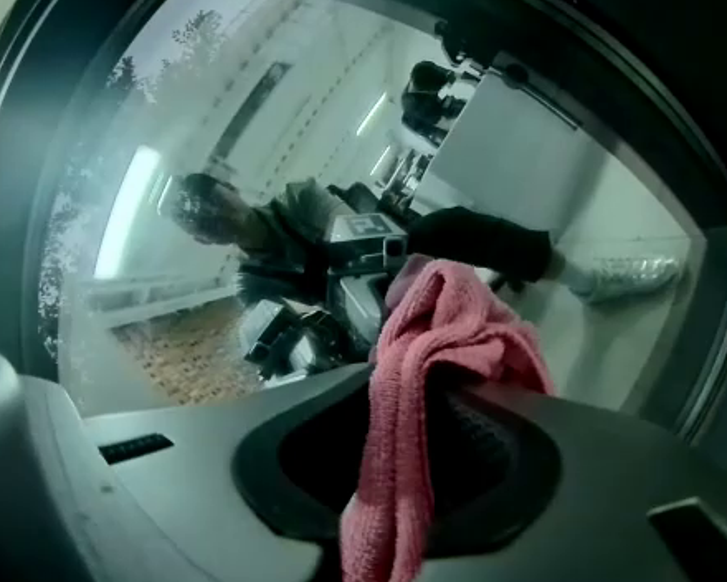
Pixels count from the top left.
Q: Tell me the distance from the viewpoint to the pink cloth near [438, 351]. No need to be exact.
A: about 9 centimeters
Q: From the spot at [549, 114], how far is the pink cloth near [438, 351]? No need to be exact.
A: about 116 centimeters
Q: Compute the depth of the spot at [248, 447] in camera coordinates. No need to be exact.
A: about 5 centimeters
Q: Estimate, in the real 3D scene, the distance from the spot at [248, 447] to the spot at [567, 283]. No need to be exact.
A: about 63 centimeters
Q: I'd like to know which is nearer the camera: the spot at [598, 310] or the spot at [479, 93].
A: the spot at [598, 310]
